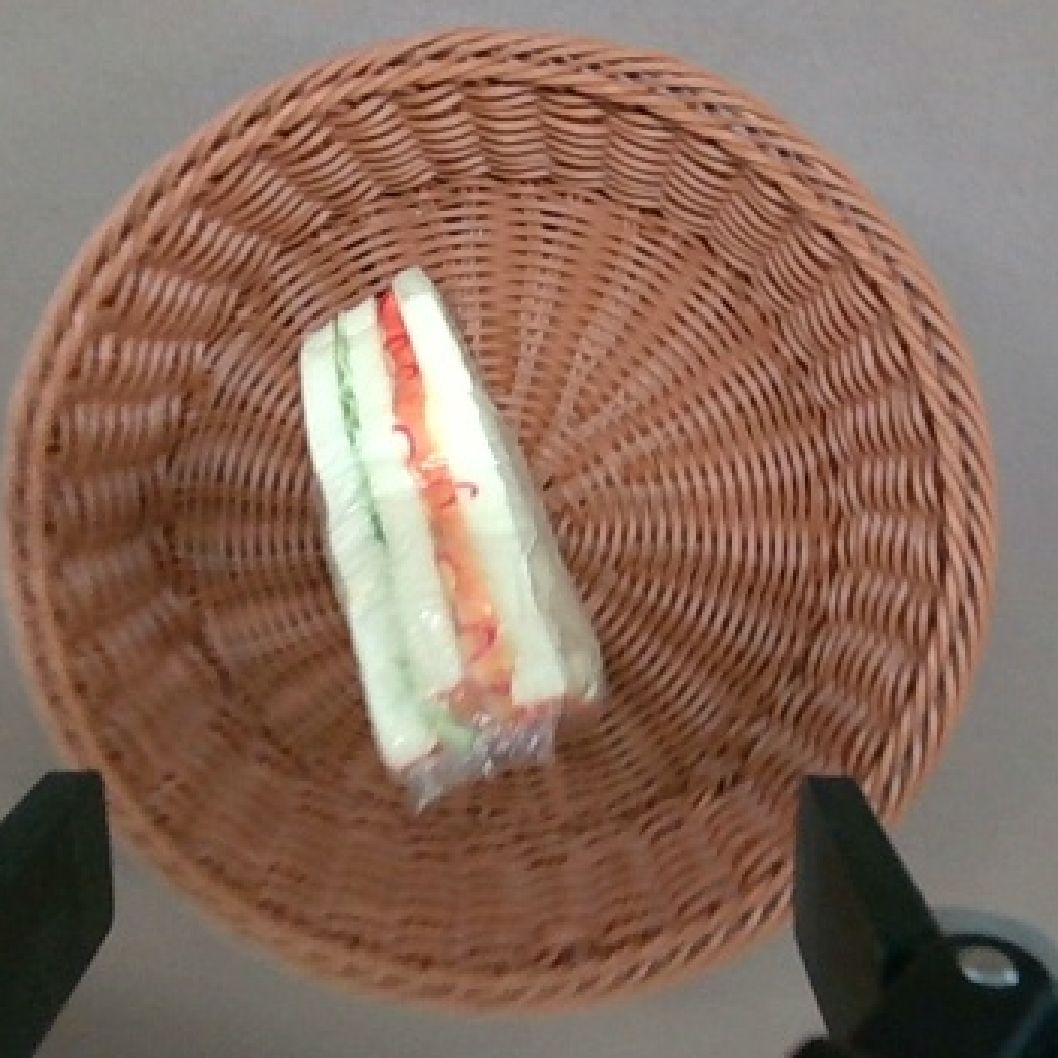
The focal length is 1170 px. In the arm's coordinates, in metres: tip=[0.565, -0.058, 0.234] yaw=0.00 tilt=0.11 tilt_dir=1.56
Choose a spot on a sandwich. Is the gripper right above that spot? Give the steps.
Sandwich: at (444, 556)
Going straight down, the gripper lands at: (494, 613)
Error right in the image ≈ -0.013 m
Error up in the image ≈ 0.012 m
Image right, in the arm's axes = (cos(yaw), sin(yaw)) = (cos(0.00), sin(0.00)) = (1.000, 0.000)
Image up, in the arm's axes = (-sin(yaw), cos(yaw)) = (0.000, 1.000)
Move = error right · image right + error up · image up = -0.013 · (1.000, 0.000) + 0.012 · (0.000, 1.000) = (-0.013, 0.012) m
Target = tip + move = (0.565, -0.058) + (-0.013, 0.012) = (0.552, -0.046) m
Length of the move = √((-0.013)² + 0.012²) = 0.018 m
Lined up (within 0.02 m)? 0.018 < 0.02, so yes
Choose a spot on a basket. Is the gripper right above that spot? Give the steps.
Basket: at (842, 465)
Going straight down, the gripper lands at: (494, 613)
Error right in the image ≈ 0.109 m
Error up in the image ≈ 0.024 m
Image right, in the arm's axes = (cos(yaw), sin(yaw)) = (cos(0.00), sin(0.00)) = (1.000, 0.000)
Image up, in the arm's axes = (-sin(yaw), cos(yaw)) = (0.000, 1.000)
Move = error right · image right + error up · image up = 0.109 · (1.000, 0.000) + 0.024 · (0.000, 1.000) = (0.109, 0.024) m
Target = tip + move = (0.565, -0.058) + (0.109, 0.024) = (0.674, -0.034) m
Length of the move = √(0.109² + 0.024²) = 0.112 m
Lined up (within 0.02 m)? 0.112 ≥ 0.02, so no
